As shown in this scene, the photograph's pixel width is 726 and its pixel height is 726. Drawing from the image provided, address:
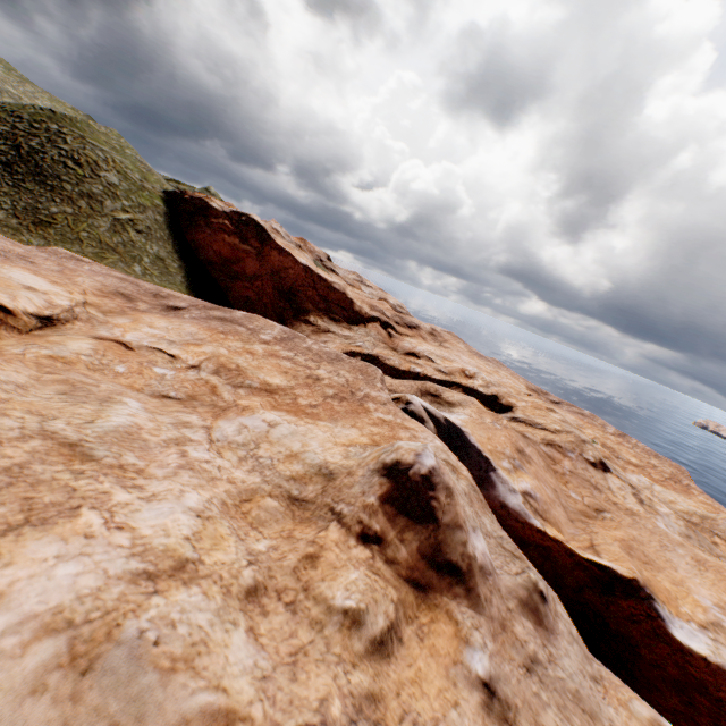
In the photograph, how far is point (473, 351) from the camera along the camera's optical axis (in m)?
52.5

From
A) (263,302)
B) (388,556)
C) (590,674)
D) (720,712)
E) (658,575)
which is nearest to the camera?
(388,556)

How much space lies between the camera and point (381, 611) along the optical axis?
32.3 feet

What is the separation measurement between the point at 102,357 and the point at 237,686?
48.6 feet

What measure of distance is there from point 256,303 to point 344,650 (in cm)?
3215

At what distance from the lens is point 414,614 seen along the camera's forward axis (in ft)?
34.2

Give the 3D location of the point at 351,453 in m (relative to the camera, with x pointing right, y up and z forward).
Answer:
(-0.51, -3.85, 15.50)

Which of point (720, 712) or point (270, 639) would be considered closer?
point (270, 639)

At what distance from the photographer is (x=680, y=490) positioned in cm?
4153

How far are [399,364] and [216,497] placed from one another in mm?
25083

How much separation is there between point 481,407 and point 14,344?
25.2 meters

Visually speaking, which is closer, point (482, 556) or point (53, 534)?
point (53, 534)

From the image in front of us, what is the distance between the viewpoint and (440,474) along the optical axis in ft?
44.4

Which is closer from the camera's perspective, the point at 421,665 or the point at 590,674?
the point at 421,665

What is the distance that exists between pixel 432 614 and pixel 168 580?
7.31 meters

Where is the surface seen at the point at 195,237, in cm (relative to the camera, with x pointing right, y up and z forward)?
(-1714, 1284, 3719)

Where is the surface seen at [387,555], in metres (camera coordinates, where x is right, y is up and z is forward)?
(0.77, -6.09, 11.50)

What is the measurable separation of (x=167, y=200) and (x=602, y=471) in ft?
158

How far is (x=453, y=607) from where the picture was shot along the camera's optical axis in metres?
11.0

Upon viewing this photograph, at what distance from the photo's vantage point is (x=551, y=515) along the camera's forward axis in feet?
64.6

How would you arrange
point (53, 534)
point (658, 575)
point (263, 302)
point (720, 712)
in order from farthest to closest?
point (263, 302) → point (658, 575) → point (720, 712) → point (53, 534)

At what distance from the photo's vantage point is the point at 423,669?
30.4 ft

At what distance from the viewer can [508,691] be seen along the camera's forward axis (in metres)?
9.82
